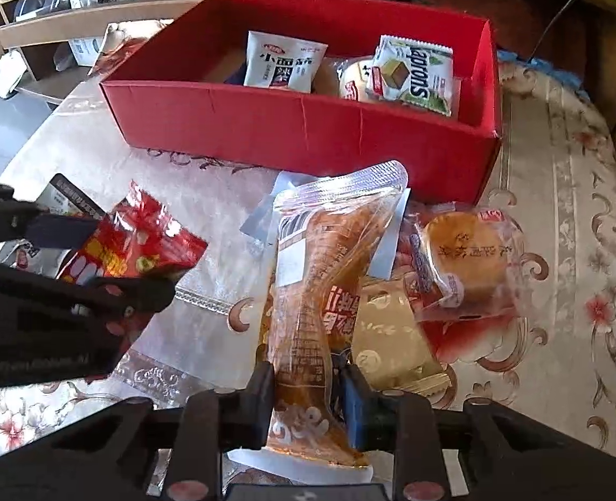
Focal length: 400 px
the spot at pixel (528, 129) range from camera: 30 cm
the spot at pixel (597, 204) observed depth: 25 cm
which nearer the spot at pixel (212, 187) or the spot at pixel (374, 240): the spot at pixel (374, 240)
depth separation the spot at pixel (479, 273) to the spot at pixel (559, 156): 8 cm
